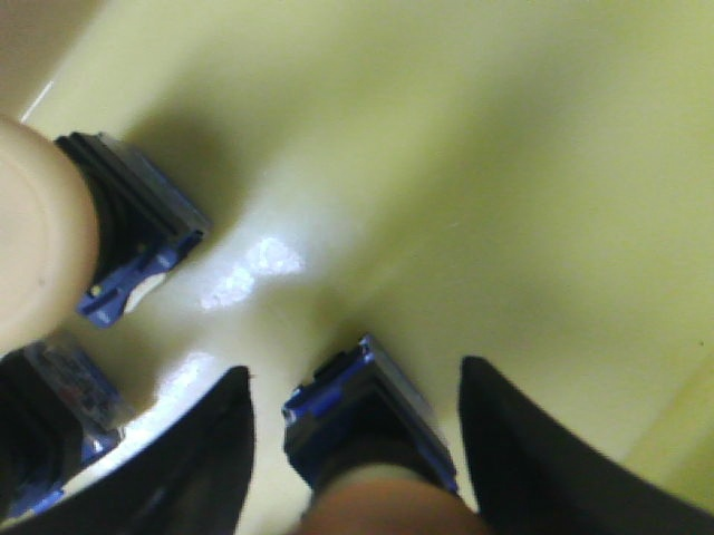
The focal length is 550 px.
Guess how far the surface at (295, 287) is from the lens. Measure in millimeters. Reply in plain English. Roughly 163mm from the viewpoint.
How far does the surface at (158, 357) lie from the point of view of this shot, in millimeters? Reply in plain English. It's 163mm away.
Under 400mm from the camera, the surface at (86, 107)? Yep
